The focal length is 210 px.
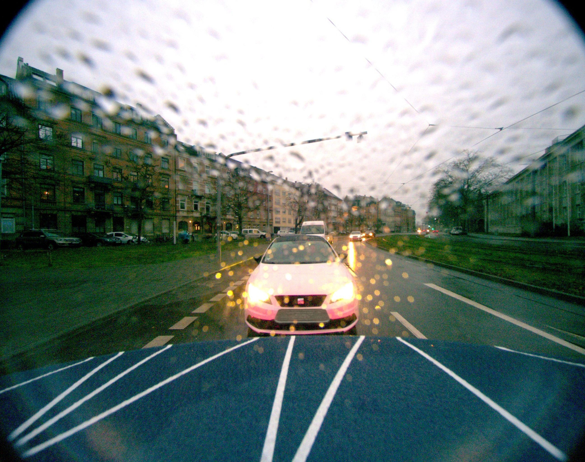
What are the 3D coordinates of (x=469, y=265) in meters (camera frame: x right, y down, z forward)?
(6.95, 1.28, 8.12)

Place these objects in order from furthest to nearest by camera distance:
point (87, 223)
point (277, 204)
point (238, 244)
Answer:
point (277, 204) > point (87, 223) > point (238, 244)

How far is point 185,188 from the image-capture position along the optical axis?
124 feet

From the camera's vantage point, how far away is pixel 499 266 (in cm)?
807

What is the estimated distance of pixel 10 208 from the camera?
72.1 ft

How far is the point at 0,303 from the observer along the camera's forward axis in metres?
4.75

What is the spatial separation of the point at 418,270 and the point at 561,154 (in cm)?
3932

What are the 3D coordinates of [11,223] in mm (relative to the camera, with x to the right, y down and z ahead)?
(-30521, -1099, 22204)

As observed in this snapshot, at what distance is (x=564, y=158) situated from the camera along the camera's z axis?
27.9 metres

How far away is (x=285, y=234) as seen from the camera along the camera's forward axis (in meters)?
43.0

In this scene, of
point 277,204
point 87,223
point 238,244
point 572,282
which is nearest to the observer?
point 572,282

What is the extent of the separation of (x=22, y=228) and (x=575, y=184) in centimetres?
6511

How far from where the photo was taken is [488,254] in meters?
11.5

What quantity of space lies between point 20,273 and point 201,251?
30.0ft

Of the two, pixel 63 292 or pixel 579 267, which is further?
pixel 579 267

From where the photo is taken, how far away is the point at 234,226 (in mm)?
46957

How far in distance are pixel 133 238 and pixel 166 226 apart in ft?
56.6

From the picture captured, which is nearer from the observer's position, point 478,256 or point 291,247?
point 291,247

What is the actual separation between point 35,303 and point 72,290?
105 cm

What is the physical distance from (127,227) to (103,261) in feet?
80.3

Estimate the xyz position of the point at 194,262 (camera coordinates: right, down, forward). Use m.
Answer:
(-5.20, 1.51, 10.79)

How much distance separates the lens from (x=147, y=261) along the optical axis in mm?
11306

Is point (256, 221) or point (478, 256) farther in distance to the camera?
point (256, 221)
